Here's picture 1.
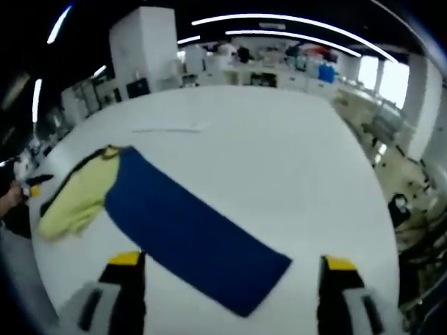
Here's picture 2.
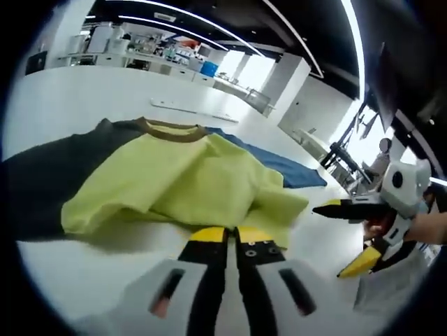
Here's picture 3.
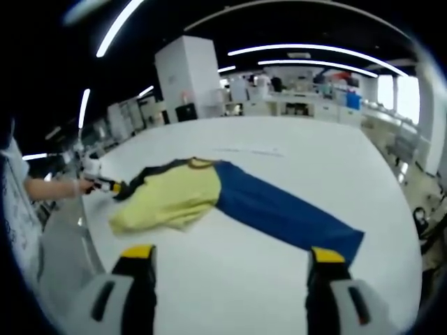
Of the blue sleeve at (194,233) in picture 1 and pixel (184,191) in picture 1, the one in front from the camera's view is the blue sleeve at (194,233) in picture 1.
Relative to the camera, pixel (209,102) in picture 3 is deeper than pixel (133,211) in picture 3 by 254.8 centimeters.
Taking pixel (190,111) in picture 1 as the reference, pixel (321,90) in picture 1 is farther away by 106.9 centimeters.
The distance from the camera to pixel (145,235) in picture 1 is 18.5 centimeters.
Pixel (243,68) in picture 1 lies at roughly 207.0 centimeters from the camera.
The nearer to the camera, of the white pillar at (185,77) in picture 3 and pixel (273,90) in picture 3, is the white pillar at (185,77) in picture 3.
